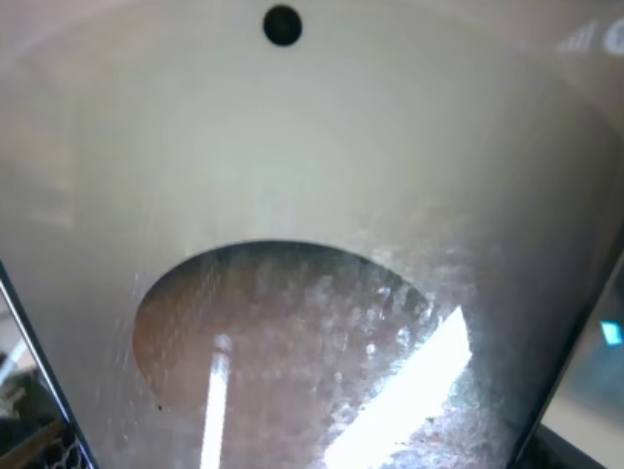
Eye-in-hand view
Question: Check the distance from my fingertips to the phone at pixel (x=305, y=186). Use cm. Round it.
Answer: The phone at pixel (x=305, y=186) is located 5 cm from the end effector's fingertips.

